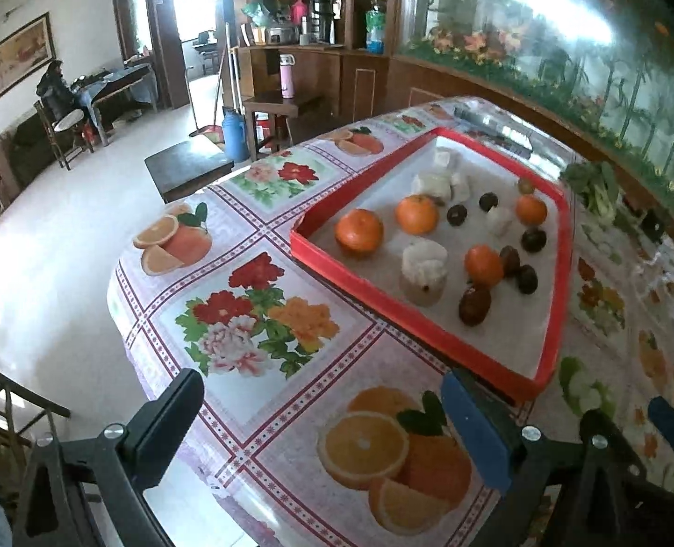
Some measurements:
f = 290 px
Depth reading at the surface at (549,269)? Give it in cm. 22.3 cm
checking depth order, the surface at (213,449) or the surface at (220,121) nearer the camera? the surface at (213,449)
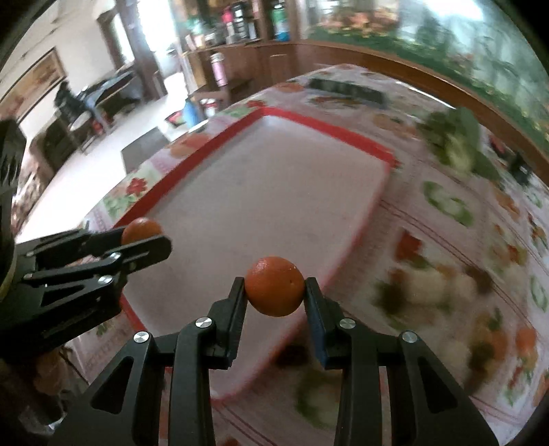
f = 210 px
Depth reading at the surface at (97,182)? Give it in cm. 160.8 cm
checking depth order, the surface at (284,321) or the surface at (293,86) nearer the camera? the surface at (284,321)
